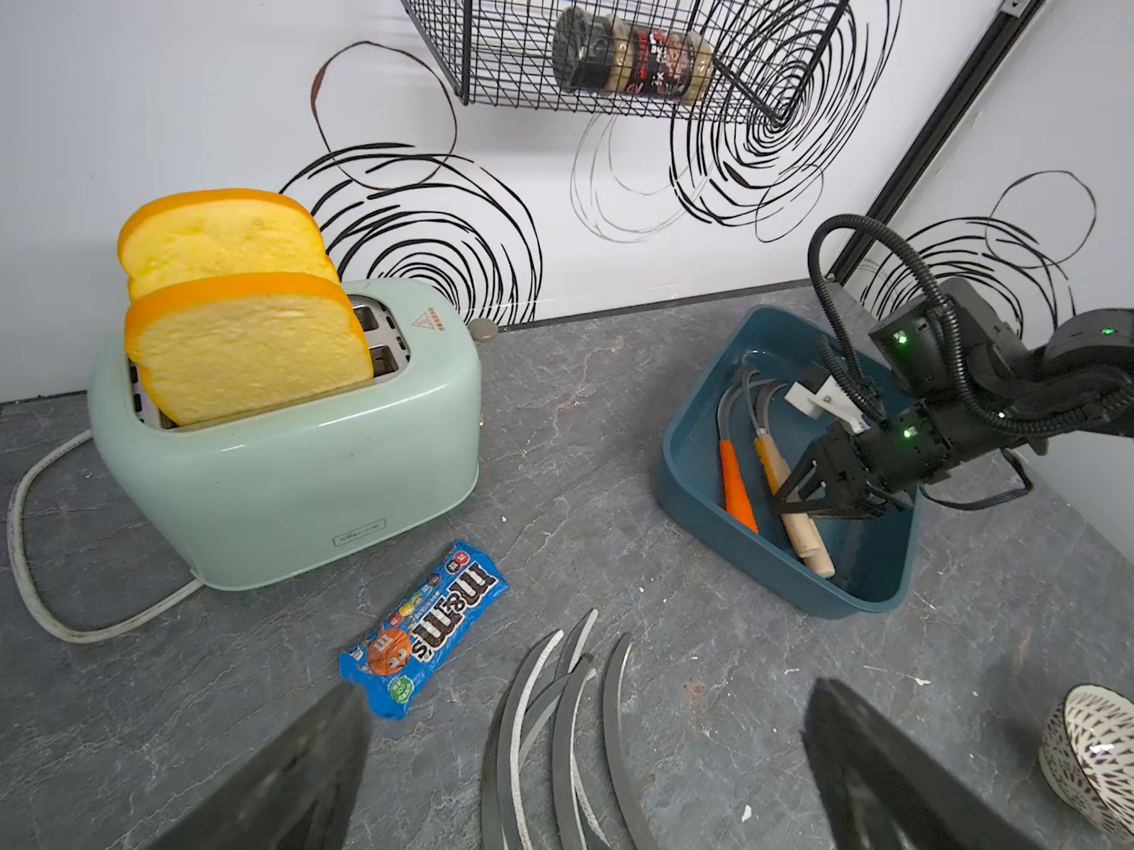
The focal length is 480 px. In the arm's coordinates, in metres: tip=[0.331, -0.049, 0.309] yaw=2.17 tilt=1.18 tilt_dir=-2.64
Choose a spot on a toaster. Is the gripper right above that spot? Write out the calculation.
Toaster: at (280, 488)
Spot straight below the gripper: (489, 808)
Offset right in the picture ~ -0.153 m
Offset up in the picture ~ 0.141 m
Picture right, in the arm's axes = (cos(yaw), sin(yaw)) = (cos(2.17), sin(2.17)) = (-0.564, 0.826)
Picture up, in the arm's axes = (-sin(yaw), cos(yaw)) = (-0.826, -0.564)
Move = offset right * picture right + offset up * picture up = -0.153 * (-0.564, 0.826) + 0.141 * (-0.826, -0.564) = (-0.030, -0.206) m
Goal = tip + move = (0.331, -0.049) + (-0.030, -0.206) = (0.301, -0.255) m
Distance to move = sqrt((-0.030)**2 + (-0.206)**2) = 0.208 m
Lined up (within 0.02 m)? 0.208 >= 0.02, so no
